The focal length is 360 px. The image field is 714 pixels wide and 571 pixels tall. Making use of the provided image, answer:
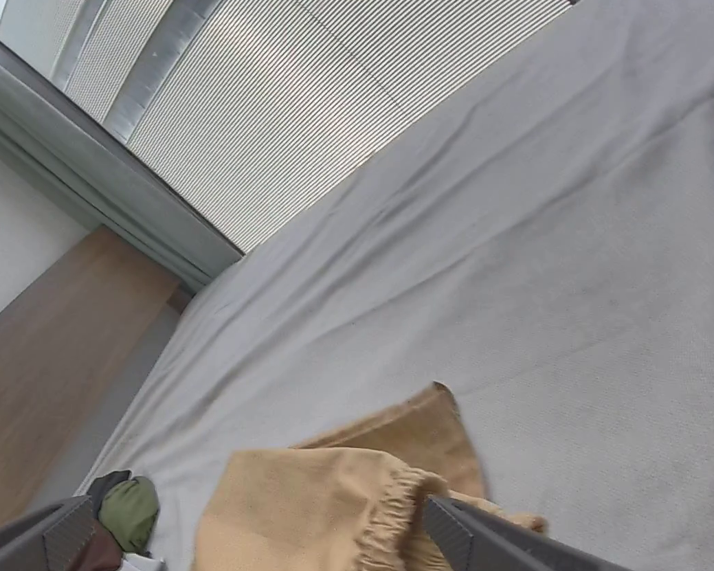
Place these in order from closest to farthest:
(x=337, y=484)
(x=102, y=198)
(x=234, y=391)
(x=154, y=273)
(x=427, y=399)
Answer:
(x=337, y=484)
(x=427, y=399)
(x=234, y=391)
(x=102, y=198)
(x=154, y=273)

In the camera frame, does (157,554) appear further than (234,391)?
No

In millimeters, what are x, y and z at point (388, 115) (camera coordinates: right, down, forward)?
(107, -487, 1015)

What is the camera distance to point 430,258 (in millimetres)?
392

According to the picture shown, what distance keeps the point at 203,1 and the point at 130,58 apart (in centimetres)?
31.3

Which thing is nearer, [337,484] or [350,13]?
[337,484]

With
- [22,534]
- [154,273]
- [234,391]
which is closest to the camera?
[22,534]

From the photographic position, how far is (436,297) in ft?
1.107

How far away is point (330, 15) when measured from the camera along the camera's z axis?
2.844ft

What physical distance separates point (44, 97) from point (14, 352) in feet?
3.032

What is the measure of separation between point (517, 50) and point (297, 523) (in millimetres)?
962

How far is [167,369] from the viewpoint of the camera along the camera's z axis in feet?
2.665

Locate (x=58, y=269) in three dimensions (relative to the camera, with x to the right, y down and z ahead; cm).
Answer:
(-95.4, -7.8, 89.9)

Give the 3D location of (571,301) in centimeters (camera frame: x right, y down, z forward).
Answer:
(14.6, 0.8, 23.4)

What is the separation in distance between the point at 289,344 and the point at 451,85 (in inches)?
34.87

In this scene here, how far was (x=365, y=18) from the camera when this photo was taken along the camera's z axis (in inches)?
34.35

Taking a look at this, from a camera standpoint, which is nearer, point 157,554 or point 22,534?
point 22,534

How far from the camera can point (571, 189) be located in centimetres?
31.1

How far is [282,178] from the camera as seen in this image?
1.128 m

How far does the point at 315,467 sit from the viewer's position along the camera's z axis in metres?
0.222

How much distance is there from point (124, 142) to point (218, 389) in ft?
3.513

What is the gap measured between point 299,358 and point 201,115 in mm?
967

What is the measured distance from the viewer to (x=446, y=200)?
463 mm
